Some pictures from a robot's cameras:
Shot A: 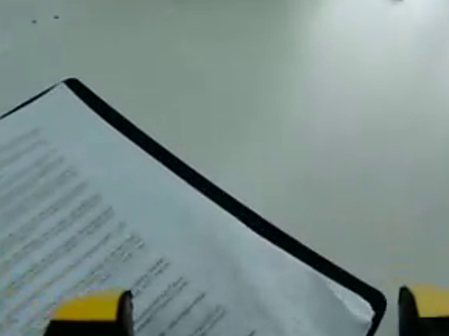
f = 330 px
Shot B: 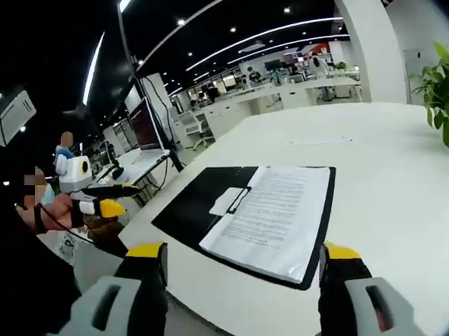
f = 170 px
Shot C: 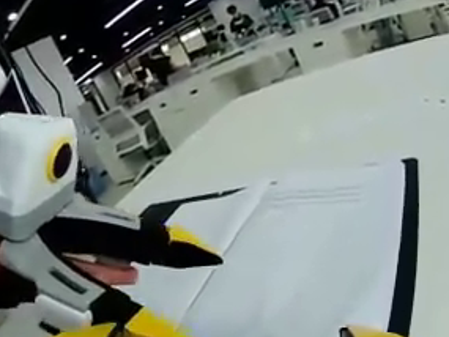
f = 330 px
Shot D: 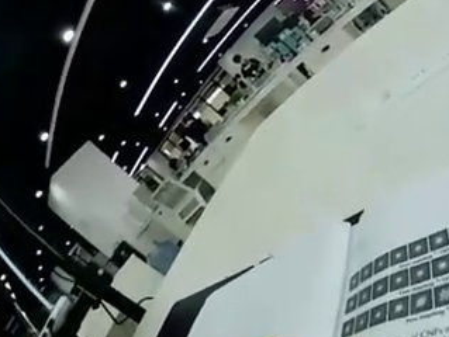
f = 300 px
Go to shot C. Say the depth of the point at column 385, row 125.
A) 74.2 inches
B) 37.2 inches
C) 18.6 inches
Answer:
C
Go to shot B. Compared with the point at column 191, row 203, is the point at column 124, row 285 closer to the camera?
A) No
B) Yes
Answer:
B
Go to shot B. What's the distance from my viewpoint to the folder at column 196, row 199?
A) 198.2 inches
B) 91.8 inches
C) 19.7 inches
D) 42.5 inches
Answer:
C
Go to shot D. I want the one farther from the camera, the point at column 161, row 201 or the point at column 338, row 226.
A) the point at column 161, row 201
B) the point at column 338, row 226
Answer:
A
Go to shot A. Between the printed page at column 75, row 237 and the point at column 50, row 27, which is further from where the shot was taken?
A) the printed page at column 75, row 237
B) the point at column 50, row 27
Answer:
B
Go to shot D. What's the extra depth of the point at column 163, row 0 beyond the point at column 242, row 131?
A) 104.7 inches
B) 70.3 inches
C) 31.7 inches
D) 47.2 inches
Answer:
D
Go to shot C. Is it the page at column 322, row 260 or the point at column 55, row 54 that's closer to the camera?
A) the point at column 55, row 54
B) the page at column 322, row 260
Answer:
B
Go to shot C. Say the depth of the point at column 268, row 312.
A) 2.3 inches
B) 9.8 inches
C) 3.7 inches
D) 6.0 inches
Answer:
B
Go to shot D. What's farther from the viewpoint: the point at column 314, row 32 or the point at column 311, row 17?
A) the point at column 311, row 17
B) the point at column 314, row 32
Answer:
A
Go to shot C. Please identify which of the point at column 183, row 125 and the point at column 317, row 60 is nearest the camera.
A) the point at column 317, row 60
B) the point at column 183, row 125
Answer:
A
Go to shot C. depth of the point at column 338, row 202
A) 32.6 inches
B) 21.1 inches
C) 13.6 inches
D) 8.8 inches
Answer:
C
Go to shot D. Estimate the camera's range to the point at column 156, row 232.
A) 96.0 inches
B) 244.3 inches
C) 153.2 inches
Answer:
C
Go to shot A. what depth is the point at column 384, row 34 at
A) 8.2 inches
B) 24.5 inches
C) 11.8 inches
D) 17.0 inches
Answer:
D
